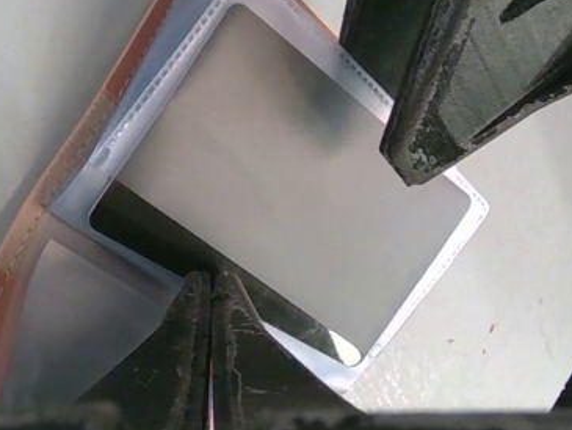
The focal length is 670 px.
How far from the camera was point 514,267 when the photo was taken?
25.9 cm

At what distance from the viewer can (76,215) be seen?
13.7 cm

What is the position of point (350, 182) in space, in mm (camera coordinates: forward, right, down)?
(162, 15, -8)

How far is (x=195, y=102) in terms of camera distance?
0.457 feet

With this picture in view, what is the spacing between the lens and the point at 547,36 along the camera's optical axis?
12.7 centimetres

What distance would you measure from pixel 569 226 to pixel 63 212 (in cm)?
22.2

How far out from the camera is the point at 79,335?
138 mm

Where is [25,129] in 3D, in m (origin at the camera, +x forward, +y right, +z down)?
(0.131, -0.053, -0.017)

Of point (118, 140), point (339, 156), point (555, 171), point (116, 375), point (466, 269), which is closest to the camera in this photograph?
point (116, 375)

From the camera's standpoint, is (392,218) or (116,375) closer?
(116,375)

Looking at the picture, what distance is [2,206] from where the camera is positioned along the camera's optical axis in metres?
0.13

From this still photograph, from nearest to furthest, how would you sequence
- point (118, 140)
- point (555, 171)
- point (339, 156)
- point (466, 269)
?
point (118, 140)
point (339, 156)
point (466, 269)
point (555, 171)

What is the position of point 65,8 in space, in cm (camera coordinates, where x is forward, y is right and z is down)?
(13.7, -4.7, -4.3)

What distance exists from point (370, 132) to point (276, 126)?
2.5cm

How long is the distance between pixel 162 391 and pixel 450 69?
0.08m

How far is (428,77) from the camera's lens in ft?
0.41

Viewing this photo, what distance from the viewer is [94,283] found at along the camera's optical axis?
0.14m

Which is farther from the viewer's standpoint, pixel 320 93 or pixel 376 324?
pixel 376 324

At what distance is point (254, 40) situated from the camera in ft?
0.47

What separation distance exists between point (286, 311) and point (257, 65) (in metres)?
0.06

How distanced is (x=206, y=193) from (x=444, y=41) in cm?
5.7

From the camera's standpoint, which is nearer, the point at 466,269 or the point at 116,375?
the point at 116,375

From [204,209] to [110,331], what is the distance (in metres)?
0.03
